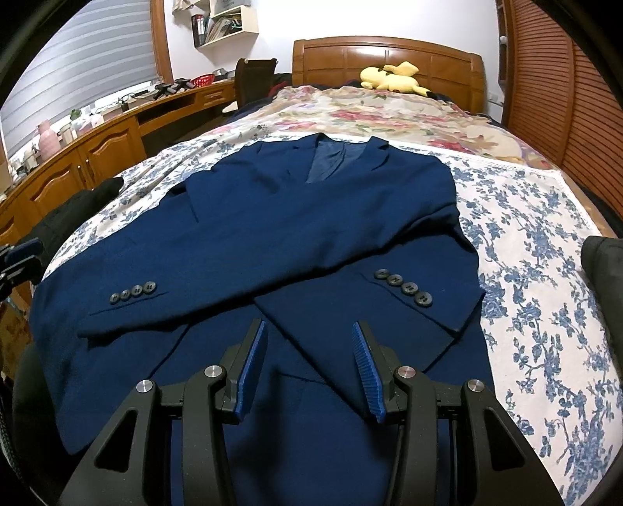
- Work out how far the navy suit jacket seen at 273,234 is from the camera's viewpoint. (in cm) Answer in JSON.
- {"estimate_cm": 23.3}
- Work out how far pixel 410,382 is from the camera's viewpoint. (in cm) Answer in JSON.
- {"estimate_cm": 7.5}
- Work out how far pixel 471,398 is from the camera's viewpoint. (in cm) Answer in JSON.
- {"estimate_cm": 6.3}
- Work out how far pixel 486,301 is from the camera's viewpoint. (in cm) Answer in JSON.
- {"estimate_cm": 18.3}
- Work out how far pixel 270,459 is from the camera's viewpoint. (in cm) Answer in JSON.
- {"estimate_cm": 10.6}
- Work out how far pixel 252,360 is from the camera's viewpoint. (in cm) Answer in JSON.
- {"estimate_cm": 9.4}
